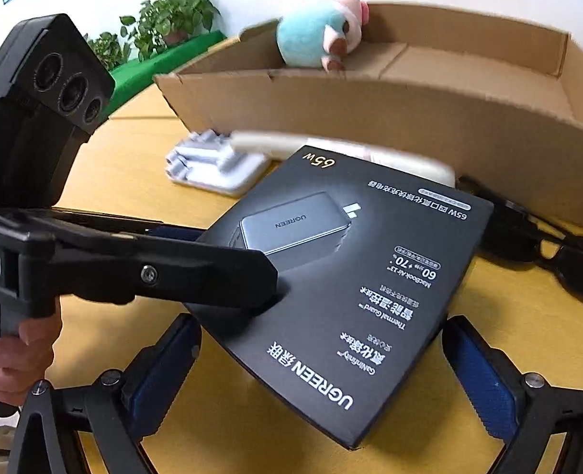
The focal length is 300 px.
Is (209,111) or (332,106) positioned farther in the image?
(209,111)

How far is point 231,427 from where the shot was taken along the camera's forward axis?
0.417 feet

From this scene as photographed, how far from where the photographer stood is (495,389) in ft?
0.20

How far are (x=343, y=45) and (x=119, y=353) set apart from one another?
1.261 ft

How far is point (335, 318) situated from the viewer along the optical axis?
0.285ft

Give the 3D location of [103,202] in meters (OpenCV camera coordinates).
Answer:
(-0.230, -0.040, 0.302)

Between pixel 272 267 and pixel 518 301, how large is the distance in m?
0.14

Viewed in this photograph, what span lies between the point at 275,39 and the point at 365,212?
15.41 inches

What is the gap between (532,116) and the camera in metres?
0.10

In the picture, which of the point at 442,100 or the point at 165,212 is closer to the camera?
the point at 442,100

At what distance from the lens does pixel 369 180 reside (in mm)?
119

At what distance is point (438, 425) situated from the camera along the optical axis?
10.4 centimetres

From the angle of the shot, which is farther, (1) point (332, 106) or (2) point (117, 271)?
(1) point (332, 106)

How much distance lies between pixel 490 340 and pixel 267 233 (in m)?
0.12

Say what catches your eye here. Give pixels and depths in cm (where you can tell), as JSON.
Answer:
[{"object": "teal plush", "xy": [315, 39], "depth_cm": 30.6}, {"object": "white plastic stand", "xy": [214, 167], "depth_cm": 25.0}, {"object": "cream tube", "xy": [349, 152]}, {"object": "open cardboard box", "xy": [420, 115], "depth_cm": 15.0}]

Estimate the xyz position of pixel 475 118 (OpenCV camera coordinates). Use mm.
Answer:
(100, -66, 129)

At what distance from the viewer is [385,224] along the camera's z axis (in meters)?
0.10

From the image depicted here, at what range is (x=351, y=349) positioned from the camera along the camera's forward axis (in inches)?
3.12
